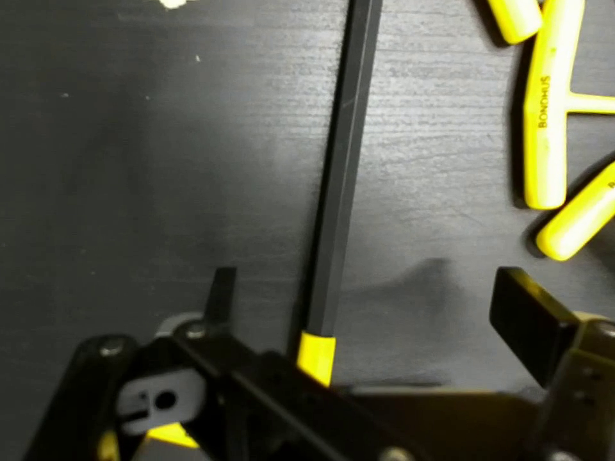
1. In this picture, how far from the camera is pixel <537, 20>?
17.3 centimeters
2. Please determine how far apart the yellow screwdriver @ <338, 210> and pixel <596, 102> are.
10.2 centimeters
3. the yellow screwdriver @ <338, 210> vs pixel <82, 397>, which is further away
The yellow screwdriver @ <338, 210>
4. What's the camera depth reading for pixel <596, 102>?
18.1 centimeters
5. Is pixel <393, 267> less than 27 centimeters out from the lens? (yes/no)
Yes
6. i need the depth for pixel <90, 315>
17.2 centimeters
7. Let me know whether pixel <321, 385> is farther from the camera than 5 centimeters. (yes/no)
Yes
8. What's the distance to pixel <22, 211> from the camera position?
16.5 centimeters
